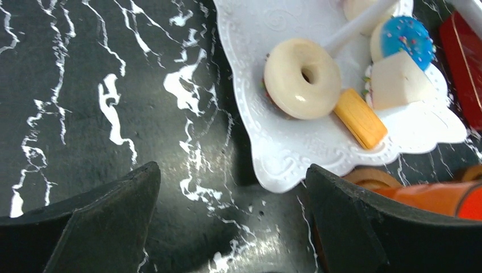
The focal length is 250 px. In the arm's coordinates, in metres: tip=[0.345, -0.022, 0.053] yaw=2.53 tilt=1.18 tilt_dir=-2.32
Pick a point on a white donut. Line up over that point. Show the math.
White donut: at (301, 78)
Going straight down, the gripper lands at: (216, 176)
Error right in the picture ~ 0.057 m
Error up in the picture ~ 0.073 m
Picture right, in the arm's axes = (cos(yaw), sin(yaw)) = (cos(2.53), sin(2.53)) = (-0.819, 0.574)
Picture up, in the arm's axes = (-sin(yaw), cos(yaw)) = (-0.574, -0.819)
Move = error right * picture right + error up * picture up = 0.057 * (-0.819, 0.574) + 0.073 * (-0.574, -0.819) = (-0.089, -0.027) m
Target = tip + move = (0.345, -0.022) + (-0.089, -0.027) = (0.256, -0.049) m
Distance to move = sqrt((-0.089)**2 + (-0.027)**2) = 0.093 m
Lined up to begin with (within 0.02 m)? 0.093 >= 0.02, so no
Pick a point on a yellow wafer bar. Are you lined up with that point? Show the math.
Yellow wafer bar: at (359, 118)
Going straight down, the gripper lands at: (216, 176)
Error right in the picture ~ 0.127 m
Error up in the picture ~ 0.055 m
Picture right, in the arm's axes = (cos(yaw), sin(yaw)) = (cos(2.53), sin(2.53)) = (-0.819, 0.574)
Picture up, in the arm's axes = (-sin(yaw), cos(yaw)) = (-0.574, -0.819)
Move = error right * picture right + error up * picture up = 0.127 * (-0.819, 0.574) + 0.055 * (-0.574, -0.819) = (-0.136, 0.028) m
Target = tip + move = (0.345, -0.022) + (-0.136, 0.028) = (0.209, 0.006) m
Distance to move = sqrt((-0.136)**2 + 0.028**2) = 0.139 m
Lined up (within 0.02 m)? 0.139 >= 0.02, so no
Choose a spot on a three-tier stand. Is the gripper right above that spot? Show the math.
Three-tier stand: at (273, 159)
Going straight down, the gripper lands at: (216, 176)
Error right in the picture ~ 0.037 m
Error up in the picture ~ 0.011 m
Picture right, in the arm's axes = (cos(yaw), sin(yaw)) = (cos(2.53), sin(2.53)) = (-0.819, 0.574)
Picture up, in the arm's axes = (-sin(yaw), cos(yaw)) = (-0.574, -0.819)
Move = error right * picture right + error up * picture up = 0.037 * (-0.819, 0.574) + 0.011 * (-0.574, -0.819) = (-0.037, 0.012) m
Target = tip + move = (0.345, -0.022) + (-0.037, 0.012) = (0.308, -0.010) m
Distance to move = sqrt((-0.037)**2 + 0.012**2) = 0.039 m
Lined up (within 0.02 m)? 0.039 >= 0.02, so no
